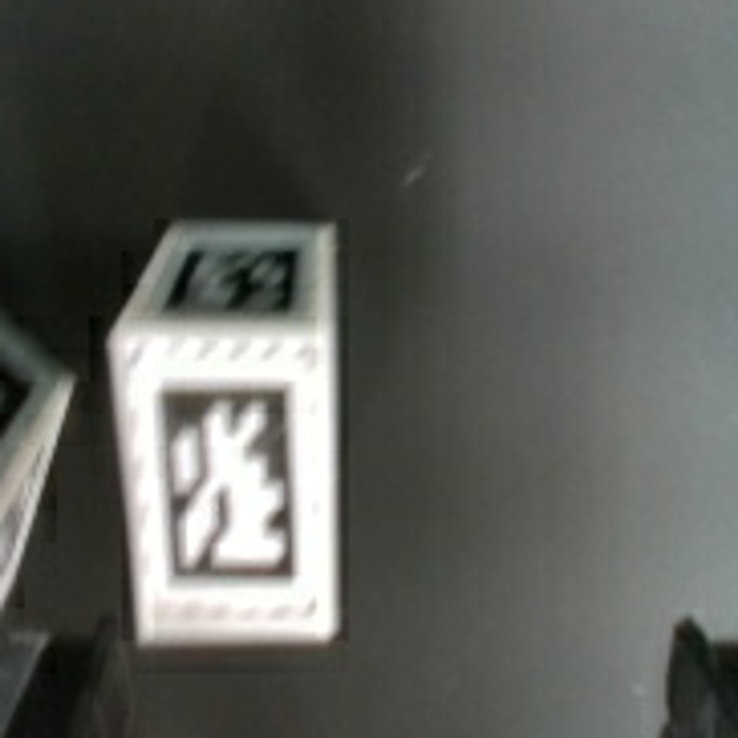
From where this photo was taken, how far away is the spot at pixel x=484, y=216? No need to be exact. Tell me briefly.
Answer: Roughly 12 centimeters.
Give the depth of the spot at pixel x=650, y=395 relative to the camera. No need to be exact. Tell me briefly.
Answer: Roughly 13 centimeters.
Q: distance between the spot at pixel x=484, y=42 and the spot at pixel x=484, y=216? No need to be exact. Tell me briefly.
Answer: 2 centimeters or so.
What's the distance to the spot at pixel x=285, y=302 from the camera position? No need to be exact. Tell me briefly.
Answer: About 10 centimeters.
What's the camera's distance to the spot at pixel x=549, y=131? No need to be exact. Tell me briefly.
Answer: About 12 centimeters.
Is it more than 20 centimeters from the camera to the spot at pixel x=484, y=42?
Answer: No
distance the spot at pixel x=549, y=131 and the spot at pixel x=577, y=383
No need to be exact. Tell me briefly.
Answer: About 3 centimeters apart.
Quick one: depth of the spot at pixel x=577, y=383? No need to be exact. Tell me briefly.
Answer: Roughly 13 centimeters from the viewpoint.
